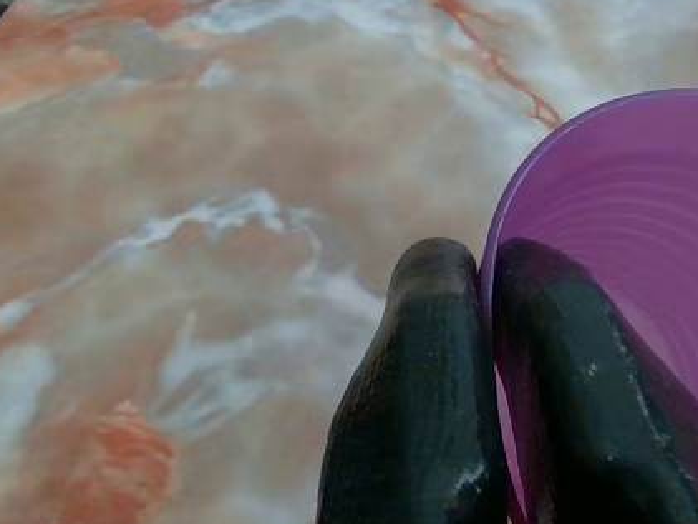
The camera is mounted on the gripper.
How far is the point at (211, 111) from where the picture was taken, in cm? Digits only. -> 29.9
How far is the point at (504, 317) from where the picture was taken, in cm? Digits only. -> 8.2
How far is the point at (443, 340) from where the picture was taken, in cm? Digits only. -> 6.8
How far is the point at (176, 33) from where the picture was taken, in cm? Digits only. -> 34.5
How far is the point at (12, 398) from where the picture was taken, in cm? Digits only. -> 22.3
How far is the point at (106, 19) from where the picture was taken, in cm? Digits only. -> 36.6
